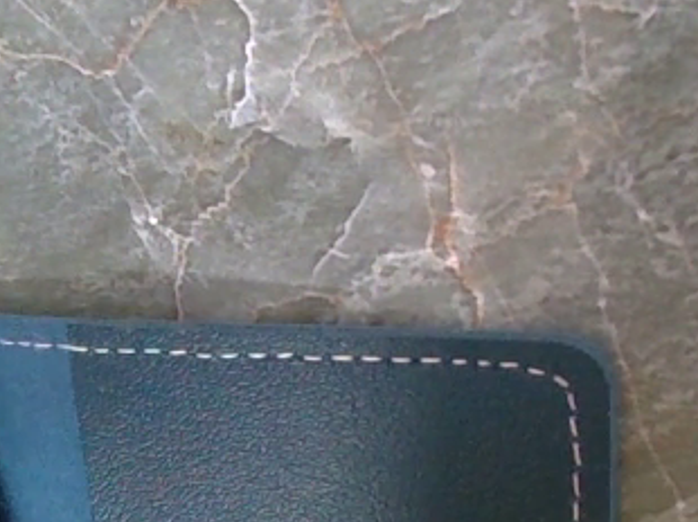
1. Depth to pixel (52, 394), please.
~10.6 centimeters
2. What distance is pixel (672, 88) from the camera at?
~7.3 centimeters
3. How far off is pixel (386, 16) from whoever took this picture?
~8.2 centimeters
